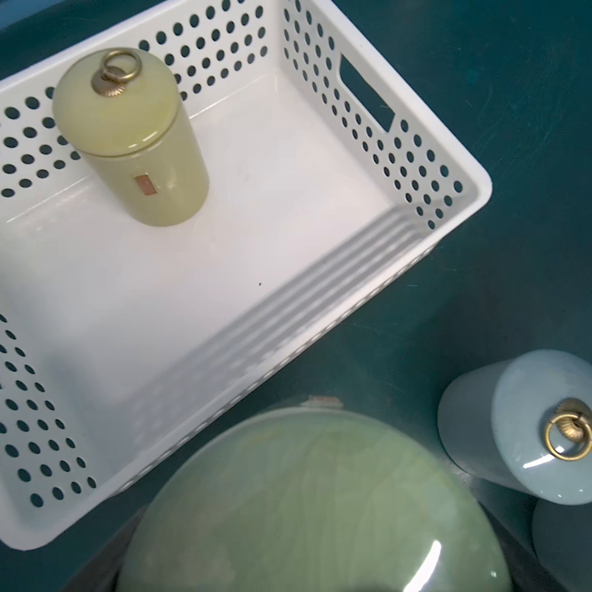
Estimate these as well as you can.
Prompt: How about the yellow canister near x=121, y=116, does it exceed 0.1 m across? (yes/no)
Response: No

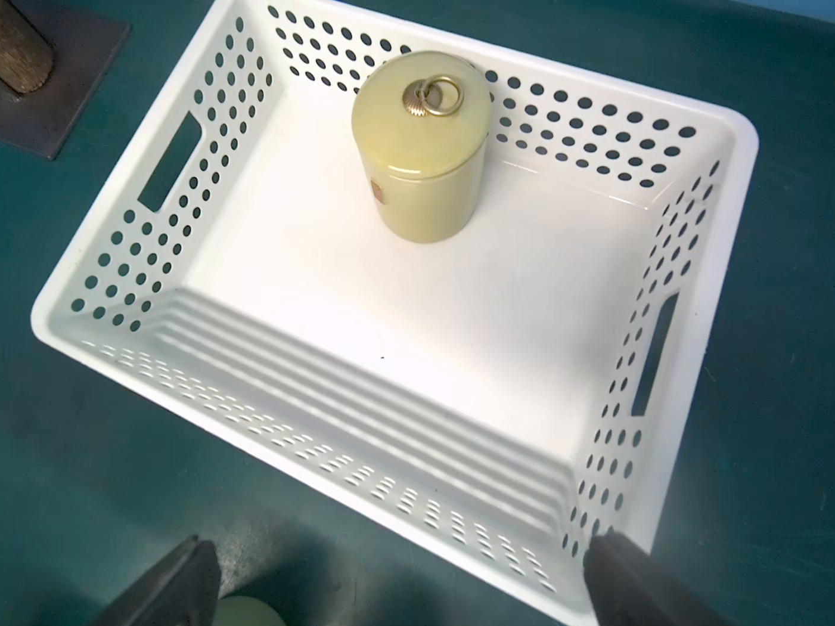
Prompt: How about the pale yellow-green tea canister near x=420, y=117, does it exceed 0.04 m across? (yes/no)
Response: Yes

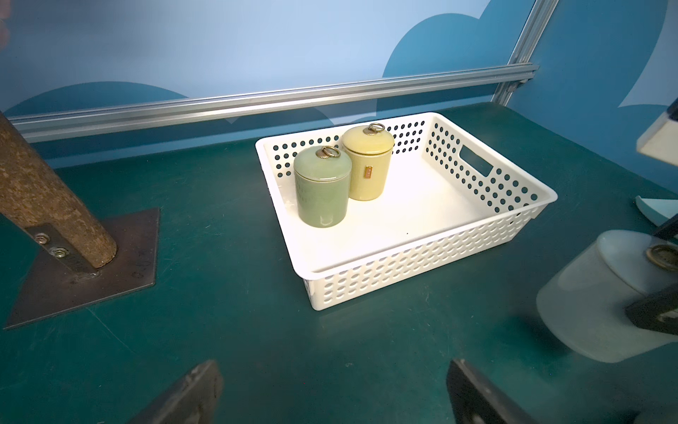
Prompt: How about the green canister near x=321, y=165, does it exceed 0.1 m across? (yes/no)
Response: No

